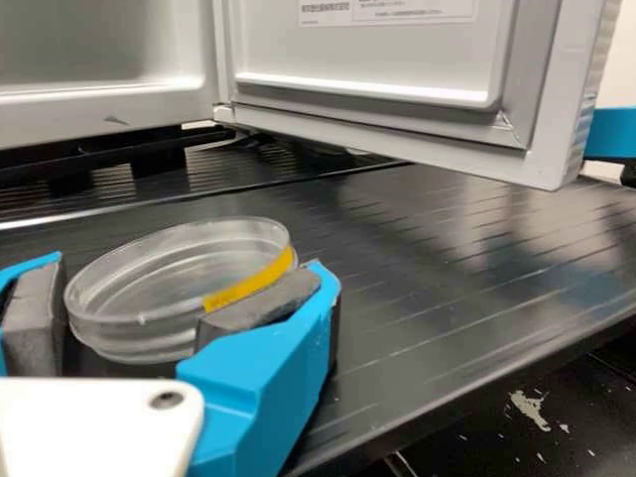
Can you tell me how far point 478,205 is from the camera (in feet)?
1.08

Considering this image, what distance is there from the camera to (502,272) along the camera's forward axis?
22.9 centimetres

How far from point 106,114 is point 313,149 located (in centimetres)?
20.3

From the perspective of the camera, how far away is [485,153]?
25.8cm

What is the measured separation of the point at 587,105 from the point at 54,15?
2.024 feet

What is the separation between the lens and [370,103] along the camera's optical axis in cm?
30.9

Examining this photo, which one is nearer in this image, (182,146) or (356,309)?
(356,309)

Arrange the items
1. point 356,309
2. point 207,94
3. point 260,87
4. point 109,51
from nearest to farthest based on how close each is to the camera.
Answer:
point 356,309
point 260,87
point 207,94
point 109,51

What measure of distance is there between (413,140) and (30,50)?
0.53m

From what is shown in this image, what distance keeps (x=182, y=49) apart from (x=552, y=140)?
36.4cm

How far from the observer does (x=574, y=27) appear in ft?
0.68

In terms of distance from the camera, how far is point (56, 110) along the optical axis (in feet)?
1.12

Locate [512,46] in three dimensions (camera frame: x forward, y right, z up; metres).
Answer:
(0.229, 0.097, 0.096)

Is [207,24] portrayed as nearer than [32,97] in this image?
No

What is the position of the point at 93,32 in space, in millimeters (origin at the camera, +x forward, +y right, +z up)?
(543, -269, 247)

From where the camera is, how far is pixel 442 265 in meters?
0.24

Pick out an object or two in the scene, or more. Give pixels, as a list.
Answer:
- yellow strip [247, 281]

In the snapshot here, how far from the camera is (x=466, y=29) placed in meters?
0.24
